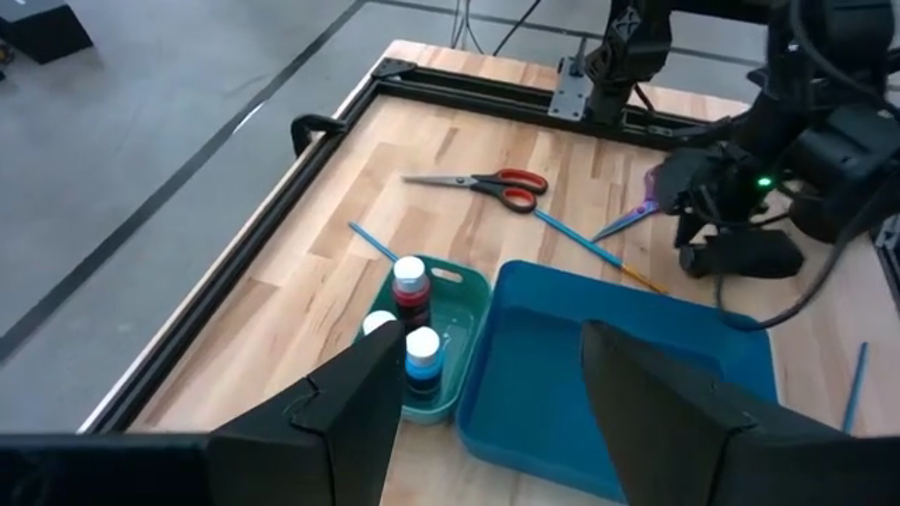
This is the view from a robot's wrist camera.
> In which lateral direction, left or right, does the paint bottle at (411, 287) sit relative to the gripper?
Left
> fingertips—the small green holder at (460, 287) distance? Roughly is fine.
15 in
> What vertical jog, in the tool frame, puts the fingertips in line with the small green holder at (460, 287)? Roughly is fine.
Down 5 in
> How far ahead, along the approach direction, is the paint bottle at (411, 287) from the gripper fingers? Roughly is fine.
11 in
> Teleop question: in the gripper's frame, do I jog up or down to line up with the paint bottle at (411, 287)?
Down
